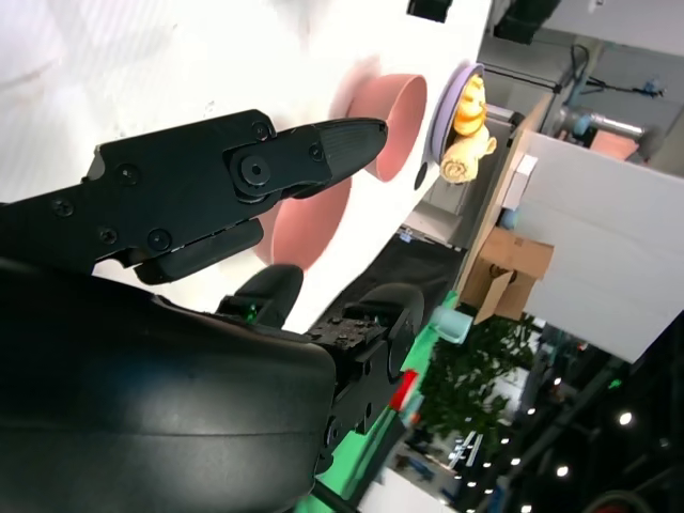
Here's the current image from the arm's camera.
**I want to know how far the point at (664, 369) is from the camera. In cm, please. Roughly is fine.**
~388 centimeters

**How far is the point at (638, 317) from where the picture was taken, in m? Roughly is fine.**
~2.00 meters

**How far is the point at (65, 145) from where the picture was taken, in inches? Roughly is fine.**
~9 inches

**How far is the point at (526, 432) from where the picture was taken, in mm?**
~4953 millimeters

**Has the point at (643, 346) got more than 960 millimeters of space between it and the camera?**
yes

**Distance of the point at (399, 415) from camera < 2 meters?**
yes

